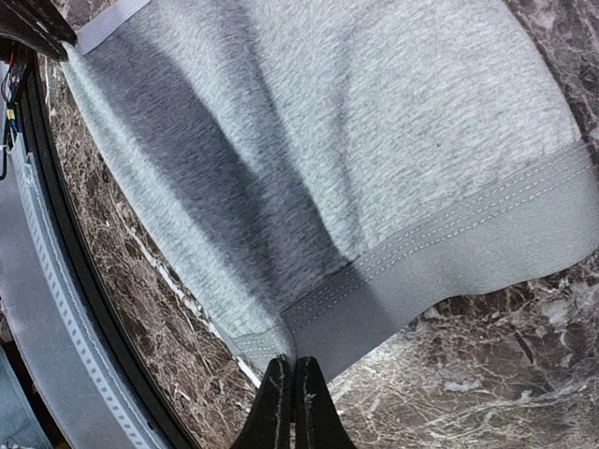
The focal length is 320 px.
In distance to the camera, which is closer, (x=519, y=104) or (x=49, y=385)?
(x=519, y=104)

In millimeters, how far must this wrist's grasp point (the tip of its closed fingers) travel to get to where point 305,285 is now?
34

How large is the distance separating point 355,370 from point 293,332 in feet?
0.168

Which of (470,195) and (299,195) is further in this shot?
(299,195)

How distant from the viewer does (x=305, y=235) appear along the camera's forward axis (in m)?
0.109

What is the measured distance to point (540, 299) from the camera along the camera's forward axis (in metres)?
0.092

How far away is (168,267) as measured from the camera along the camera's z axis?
177 mm

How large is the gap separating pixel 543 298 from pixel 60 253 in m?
0.353

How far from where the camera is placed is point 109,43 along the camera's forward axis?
0.115 m

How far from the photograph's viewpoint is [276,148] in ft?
0.369

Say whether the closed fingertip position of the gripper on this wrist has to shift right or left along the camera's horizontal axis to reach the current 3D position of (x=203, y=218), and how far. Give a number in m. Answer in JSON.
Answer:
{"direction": "left", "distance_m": 0.030}

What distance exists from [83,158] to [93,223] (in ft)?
0.167

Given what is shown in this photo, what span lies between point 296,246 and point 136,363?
19.3cm

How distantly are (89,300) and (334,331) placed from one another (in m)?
0.235

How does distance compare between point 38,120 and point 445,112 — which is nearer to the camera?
point 445,112

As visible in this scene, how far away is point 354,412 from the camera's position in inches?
5.31

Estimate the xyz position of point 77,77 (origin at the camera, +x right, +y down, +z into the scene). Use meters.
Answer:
(-0.098, -0.067, 0.114)

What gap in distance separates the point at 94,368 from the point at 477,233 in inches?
13.07

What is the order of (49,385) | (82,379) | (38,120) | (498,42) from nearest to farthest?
(498,42) → (38,120) → (82,379) → (49,385)

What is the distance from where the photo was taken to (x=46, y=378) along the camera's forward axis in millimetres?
384

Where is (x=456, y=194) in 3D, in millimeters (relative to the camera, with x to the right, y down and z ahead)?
(53, -10, 92)

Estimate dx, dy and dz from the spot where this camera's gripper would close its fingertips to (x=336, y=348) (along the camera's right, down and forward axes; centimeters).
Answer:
(1.5, -1.0, 0.9)

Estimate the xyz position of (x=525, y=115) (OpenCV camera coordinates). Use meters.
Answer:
(0.074, -0.035, 0.079)

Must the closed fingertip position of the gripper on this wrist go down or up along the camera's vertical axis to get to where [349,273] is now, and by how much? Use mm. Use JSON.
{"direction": "up", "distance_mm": 35}

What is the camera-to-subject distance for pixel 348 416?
0.137m

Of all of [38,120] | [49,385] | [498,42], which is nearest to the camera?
[498,42]

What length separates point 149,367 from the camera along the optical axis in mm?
208
